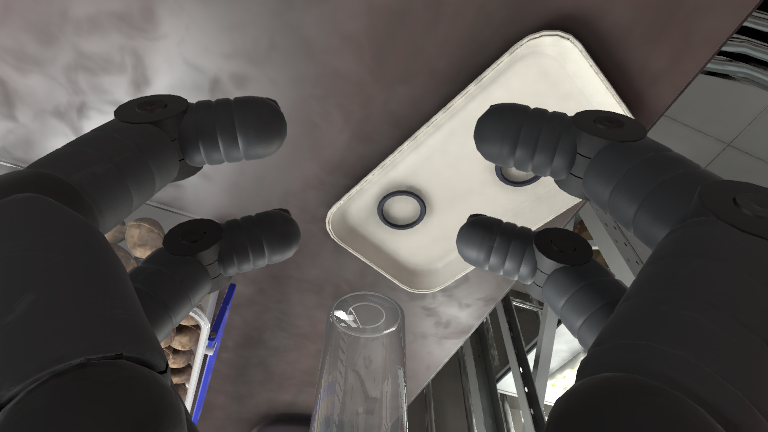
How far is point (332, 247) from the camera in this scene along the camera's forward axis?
1.329 ft

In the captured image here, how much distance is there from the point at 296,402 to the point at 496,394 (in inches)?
21.38

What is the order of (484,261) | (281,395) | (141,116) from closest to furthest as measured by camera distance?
(141,116)
(484,261)
(281,395)

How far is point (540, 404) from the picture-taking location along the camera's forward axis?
73.0 centimetres

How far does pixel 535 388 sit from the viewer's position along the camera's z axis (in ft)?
2.470

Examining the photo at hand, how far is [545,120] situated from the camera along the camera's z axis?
0.099m

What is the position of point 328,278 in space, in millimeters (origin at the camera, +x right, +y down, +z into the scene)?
(-57, 64, 432)

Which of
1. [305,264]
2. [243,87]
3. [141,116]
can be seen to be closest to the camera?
[141,116]

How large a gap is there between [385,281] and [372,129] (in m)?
0.170

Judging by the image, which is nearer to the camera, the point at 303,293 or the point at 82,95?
the point at 82,95

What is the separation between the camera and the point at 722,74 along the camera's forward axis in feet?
2.170

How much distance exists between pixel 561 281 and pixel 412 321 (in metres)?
0.375

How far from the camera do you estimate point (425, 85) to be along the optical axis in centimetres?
30.6

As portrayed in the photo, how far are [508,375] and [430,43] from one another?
2.777 ft

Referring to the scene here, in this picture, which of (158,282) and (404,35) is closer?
(158,282)

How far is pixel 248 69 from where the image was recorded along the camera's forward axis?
30.1cm

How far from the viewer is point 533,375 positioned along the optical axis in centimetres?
80.7

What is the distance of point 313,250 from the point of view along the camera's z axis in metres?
0.408

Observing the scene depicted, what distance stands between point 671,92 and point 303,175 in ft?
0.934

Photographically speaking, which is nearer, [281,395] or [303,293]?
[303,293]

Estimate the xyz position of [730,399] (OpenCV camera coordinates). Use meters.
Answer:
(0.036, 0.019, 0.044)

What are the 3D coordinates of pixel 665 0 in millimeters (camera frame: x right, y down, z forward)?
(179, -137, 269)

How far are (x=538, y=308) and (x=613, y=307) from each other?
54.05 inches
